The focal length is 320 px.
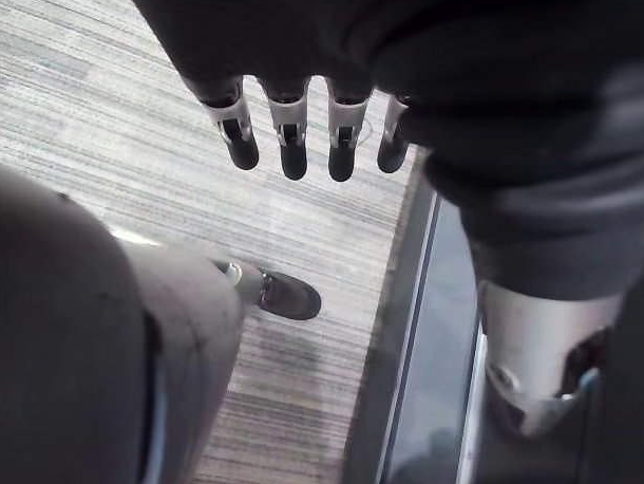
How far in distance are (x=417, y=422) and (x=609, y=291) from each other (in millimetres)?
409

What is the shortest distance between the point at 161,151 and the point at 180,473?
510mm

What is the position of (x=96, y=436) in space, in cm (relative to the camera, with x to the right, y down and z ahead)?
(-5.4, 4.6, 7.6)

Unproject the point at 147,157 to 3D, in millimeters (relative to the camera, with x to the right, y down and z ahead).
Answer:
(-271, -130, 511)

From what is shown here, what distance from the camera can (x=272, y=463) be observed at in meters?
0.47

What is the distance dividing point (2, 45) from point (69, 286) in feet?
2.19

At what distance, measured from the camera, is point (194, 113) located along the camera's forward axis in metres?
0.54

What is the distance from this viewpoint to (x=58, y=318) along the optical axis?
2.88 inches

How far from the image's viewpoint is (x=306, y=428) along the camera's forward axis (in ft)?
1.60

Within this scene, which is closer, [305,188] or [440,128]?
[440,128]

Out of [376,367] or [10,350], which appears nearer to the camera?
[10,350]

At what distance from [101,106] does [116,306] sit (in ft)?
1.83

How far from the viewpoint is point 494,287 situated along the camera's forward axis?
3.09 inches

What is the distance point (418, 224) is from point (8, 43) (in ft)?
2.25

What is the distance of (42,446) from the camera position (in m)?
0.07

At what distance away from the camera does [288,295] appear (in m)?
0.51

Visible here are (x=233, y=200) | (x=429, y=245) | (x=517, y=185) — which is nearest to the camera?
(x=517, y=185)

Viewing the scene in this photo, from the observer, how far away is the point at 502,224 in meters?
0.07

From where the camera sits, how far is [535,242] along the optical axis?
6.5 cm

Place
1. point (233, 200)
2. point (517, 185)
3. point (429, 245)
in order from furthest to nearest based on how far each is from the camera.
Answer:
point (233, 200) > point (429, 245) > point (517, 185)

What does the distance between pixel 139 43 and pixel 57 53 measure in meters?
0.12

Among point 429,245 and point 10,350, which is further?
point 429,245

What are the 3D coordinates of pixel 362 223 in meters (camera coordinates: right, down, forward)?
(0.074, -0.033, 0.574)
